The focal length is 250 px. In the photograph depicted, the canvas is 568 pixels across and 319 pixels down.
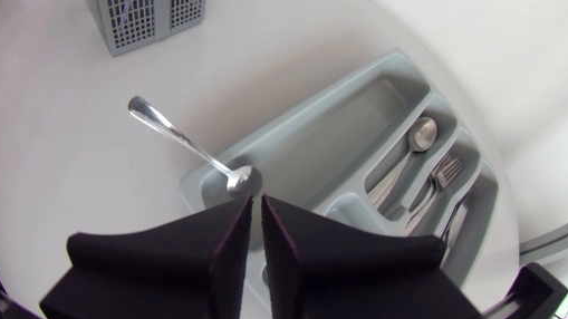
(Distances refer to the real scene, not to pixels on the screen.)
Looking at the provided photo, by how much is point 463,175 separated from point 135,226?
1.322 feet

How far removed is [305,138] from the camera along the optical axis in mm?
282

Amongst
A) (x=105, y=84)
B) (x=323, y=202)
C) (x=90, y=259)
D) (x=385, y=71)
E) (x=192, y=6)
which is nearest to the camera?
(x=90, y=259)

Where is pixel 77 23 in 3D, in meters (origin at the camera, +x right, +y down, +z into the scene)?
(-0.310, -0.199, 0.246)

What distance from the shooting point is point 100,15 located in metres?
0.185

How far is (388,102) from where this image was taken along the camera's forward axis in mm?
357

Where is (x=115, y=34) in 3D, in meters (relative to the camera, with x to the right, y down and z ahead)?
(-0.192, -0.141, 0.217)

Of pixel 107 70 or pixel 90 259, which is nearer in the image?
pixel 90 259

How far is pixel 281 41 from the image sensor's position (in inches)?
13.56

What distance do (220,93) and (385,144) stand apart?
0.188 meters

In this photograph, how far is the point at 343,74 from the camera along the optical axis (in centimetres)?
35.5

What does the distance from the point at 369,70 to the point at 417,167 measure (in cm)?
13.9

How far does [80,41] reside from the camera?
23.8cm

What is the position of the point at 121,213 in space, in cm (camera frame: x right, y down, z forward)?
(-14.3, 5.2, 19.0)

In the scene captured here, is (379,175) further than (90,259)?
Yes

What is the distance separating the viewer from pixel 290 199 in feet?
0.805

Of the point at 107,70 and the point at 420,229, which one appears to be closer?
the point at 107,70

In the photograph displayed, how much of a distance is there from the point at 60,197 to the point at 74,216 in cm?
2.5

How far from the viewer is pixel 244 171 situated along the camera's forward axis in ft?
0.749

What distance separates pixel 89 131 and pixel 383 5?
0.690 metres

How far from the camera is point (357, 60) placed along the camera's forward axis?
0.383 metres

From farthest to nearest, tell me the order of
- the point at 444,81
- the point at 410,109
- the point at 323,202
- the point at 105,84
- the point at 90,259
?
1. the point at 444,81
2. the point at 410,109
3. the point at 105,84
4. the point at 323,202
5. the point at 90,259

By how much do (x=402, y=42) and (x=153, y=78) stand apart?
0.499 meters
